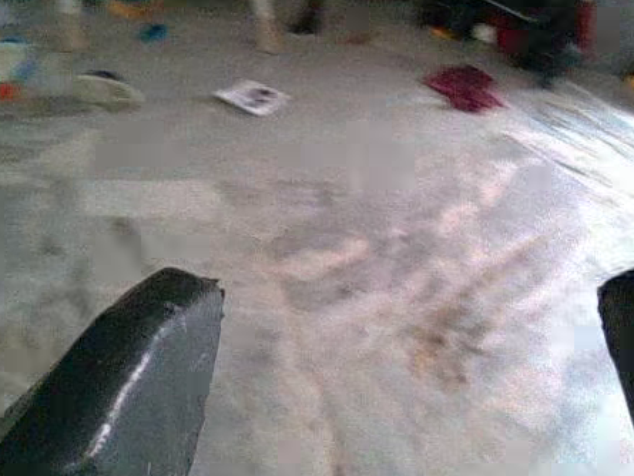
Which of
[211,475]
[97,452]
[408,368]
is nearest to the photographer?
[97,452]

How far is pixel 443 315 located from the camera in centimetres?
104.5

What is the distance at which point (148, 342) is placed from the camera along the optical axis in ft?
0.240

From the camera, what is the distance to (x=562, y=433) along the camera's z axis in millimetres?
895

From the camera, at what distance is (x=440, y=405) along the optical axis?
3.001 ft

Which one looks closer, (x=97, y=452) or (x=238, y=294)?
(x=97, y=452)

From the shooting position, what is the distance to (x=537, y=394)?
3.093 ft

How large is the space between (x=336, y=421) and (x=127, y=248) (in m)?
0.501

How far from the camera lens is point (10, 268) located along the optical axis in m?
1.039

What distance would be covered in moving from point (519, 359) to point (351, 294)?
1.053ft

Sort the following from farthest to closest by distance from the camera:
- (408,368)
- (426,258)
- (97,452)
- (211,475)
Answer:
1. (426,258)
2. (408,368)
3. (211,475)
4. (97,452)

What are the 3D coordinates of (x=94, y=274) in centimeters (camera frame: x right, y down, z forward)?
(-38.1, 6.4, 104.2)

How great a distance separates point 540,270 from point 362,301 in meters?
0.392

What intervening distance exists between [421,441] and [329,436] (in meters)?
0.140

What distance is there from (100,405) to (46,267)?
1076 mm

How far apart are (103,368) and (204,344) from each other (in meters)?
0.024

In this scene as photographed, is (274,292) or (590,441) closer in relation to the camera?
(590,441)

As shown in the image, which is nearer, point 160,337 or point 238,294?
point 160,337

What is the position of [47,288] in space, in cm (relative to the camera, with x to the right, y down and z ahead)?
(-44.7, 8.5, 101.3)

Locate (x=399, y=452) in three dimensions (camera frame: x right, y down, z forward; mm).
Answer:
(125, 323, 857)

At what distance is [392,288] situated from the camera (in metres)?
1.079

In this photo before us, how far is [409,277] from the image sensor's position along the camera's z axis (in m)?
1.104

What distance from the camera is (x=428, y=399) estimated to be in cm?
92.1
